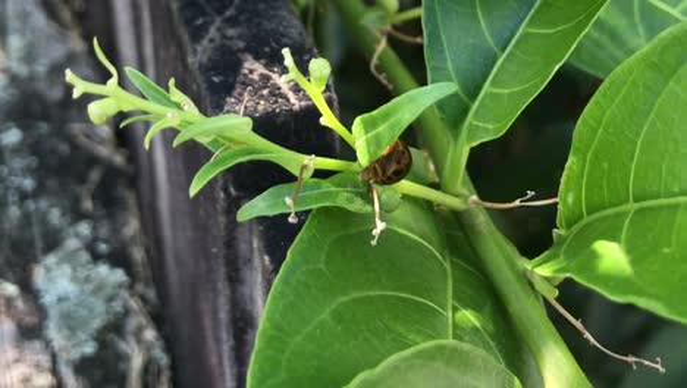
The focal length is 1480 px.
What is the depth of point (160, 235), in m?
0.244
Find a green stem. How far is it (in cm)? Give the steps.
Position in the image: (319, 100)
Endpoints: (284, 52), (354, 147)
Size in pixels = √((354 − 284)² + (147 − 52)²) = 118 px
True size ≈ 1.5 cm
Depth = focal length × true size ÷ size in pixels = 1480 × 1.5 ÷ 118 = 18.8 cm
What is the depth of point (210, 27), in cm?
22.0
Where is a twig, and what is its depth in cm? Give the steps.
Position in the image: (599, 346)
Endpoints: (545, 297), (664, 372)
Size in pixels = √((664 − 545)² + (372 − 297)²) = 141 px
True size ≈ 1.9 cm
Depth = focal length × true size ÷ size in pixels = 1480 × 1.9 ÷ 141 = 19.9 cm
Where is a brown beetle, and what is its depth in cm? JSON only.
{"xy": [389, 165], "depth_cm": 18.8}
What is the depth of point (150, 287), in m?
0.237
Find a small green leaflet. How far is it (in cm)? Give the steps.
Position in the image: (311, 197)
Endpoints: (238, 210), (367, 190)
Size in pixels = √((367 − 238)² + (210 − 190)²) = 131 px
True size ≈ 1.6 cm
Depth = focal length × true size ÷ size in pixels = 1480 × 1.6 ÷ 131 = 18.1 cm
